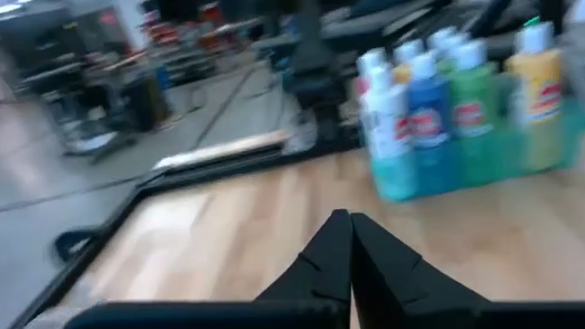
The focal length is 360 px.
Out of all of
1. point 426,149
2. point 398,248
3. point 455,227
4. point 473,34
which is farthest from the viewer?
point 473,34

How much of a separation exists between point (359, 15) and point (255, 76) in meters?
4.384

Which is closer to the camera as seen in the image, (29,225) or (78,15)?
(29,225)

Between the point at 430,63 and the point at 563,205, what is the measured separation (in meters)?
0.204

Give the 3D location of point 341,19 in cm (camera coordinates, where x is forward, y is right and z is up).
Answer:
(94.6, 13.1, 38.2)

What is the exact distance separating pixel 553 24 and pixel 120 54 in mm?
4401

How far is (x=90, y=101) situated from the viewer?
12.910 feet

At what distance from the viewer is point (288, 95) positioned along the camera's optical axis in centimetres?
57.8

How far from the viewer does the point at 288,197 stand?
539 millimetres

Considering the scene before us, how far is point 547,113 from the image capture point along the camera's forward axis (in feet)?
1.243

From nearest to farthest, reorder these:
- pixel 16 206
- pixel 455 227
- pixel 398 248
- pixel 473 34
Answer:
pixel 398 248 → pixel 455 227 → pixel 473 34 → pixel 16 206

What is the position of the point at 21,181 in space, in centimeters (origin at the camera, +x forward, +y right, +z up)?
(391.7, -279.8, -17.9)

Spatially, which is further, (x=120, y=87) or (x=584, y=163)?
(x=120, y=87)

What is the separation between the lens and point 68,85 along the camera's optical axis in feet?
12.509

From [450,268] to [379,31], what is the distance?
0.654 m

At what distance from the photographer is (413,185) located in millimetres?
433

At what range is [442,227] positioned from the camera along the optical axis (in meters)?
0.383

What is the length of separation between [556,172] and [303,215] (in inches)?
12.26

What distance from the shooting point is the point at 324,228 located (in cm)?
9.2

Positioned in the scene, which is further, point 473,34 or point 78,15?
point 78,15

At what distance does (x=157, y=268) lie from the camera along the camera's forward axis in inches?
18.73

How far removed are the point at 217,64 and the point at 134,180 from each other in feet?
7.870

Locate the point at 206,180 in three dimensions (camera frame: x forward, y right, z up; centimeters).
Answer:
(66.7, -15.4, -2.9)
